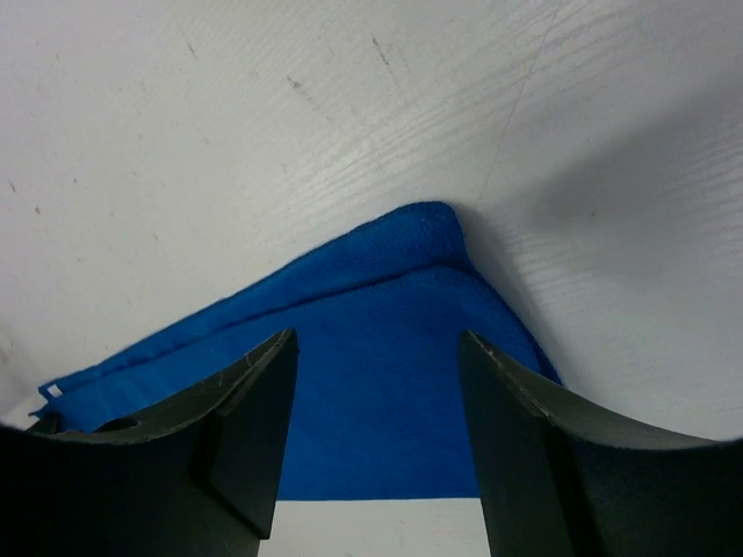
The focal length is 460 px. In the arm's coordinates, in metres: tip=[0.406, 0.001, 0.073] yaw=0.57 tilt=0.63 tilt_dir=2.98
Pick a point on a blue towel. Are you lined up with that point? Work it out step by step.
Blue towel: at (377, 302)
Where the gripper would land, going straight down: (435, 281)
Error right in the picture ~ -0.031 m
Error up in the picture ~ -0.021 m
Picture right, in the arm's axes = (cos(yaw), sin(yaw)) = (cos(0.57), sin(0.57)) = (0.842, 0.540)
Picture up, in the arm's axes = (-sin(yaw), cos(yaw)) = (-0.540, 0.842)
Move = error right * picture right + error up * picture up = -0.031 * (0.842, 0.540) + (-0.021) * (-0.540, 0.842) = (-0.015, -0.034) m
Target = tip + move = (0.406, 0.001) + (-0.015, -0.034) = (0.391, -0.033) m
Distance to move = sqrt((-0.015)**2 + (-0.034)**2) = 0.037 m
Lined up (within 0.02 m)? 0.037 >= 0.02, so no
